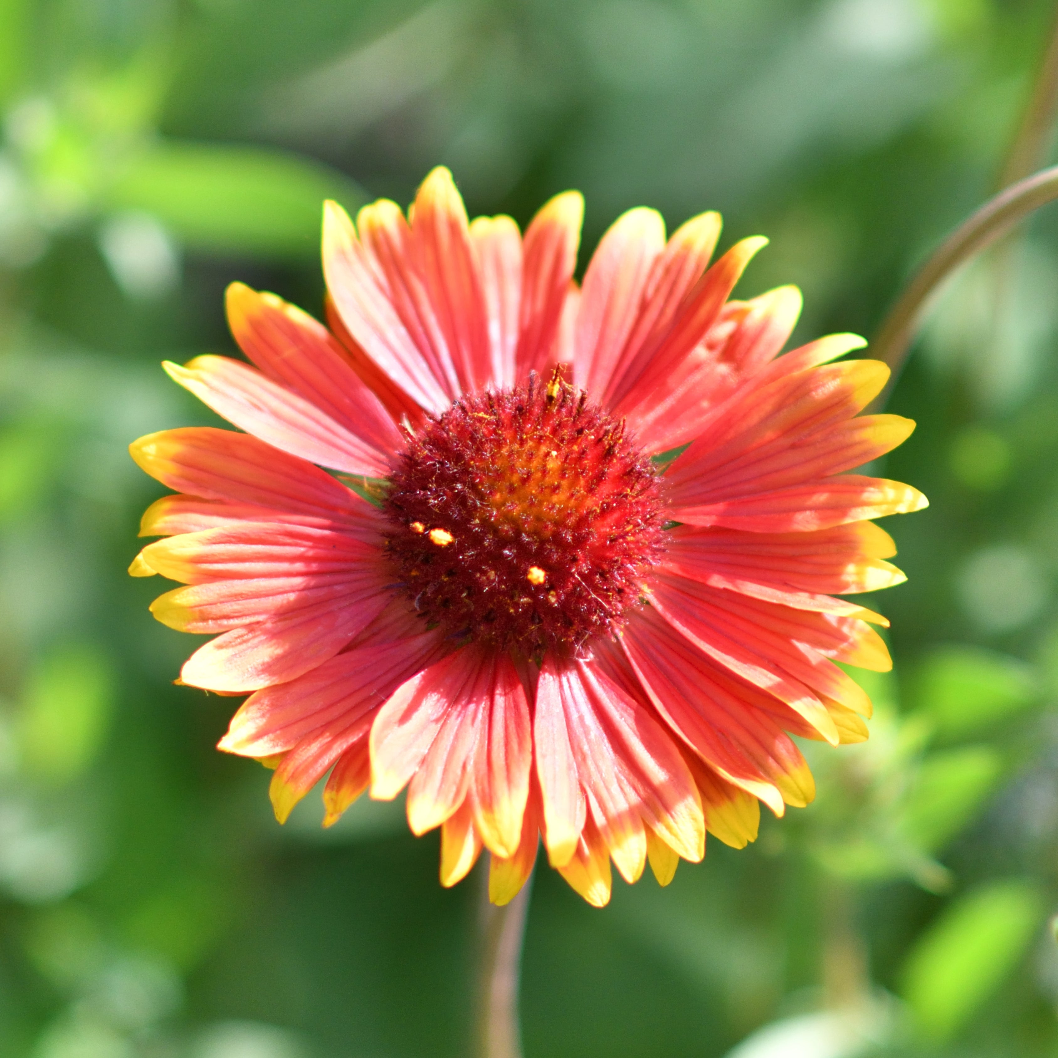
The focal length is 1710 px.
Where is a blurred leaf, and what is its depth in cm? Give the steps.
Location: (235, 197)
Edge pixels: (116, 184), (358, 205)
Apparent size = sqrt((358 - 116)^2 + (205 - 184)^2) = 243 px
Physical size: about 2.8 cm
Depth = focal length * physical size / apparent size = 1710 * 2.8 / 243 = 19.7 cm
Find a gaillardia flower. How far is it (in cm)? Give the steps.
Location: (531, 536)
Edge pixels: (138, 448), (880, 619)
Apparent size = sqrt((880 - 138)^2 + (619 - 448)^2) = 761 px
Physical size: about 6.6 cm
Depth = focal length * physical size / apparent size = 1710 * 6.6 / 761 = 14.8 cm
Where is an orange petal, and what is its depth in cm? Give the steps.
Location: (453, 277)
Edge pixels: (429, 174), (476, 387)
Apparent size = sqrt((476 - 429)^2 + (387 - 174)^2) = 218 px
Physical size: about 2.0 cm
Depth = focal length * physical size / apparent size = 1710 * 2.0 / 218 = 15.7 cm
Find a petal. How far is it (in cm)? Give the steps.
Location: (806, 506)
Edge pixels: (671, 516), (923, 495)
Apparent size = sqrt((923 - 671)^2 + (516 - 495)^2) = 253 px
Physical size: about 2.1 cm
Depth = focal length * physical size / apparent size = 1710 * 2.1 / 253 = 14.2 cm
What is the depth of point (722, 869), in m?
0.20
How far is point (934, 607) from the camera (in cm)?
20.0
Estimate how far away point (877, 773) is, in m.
0.15
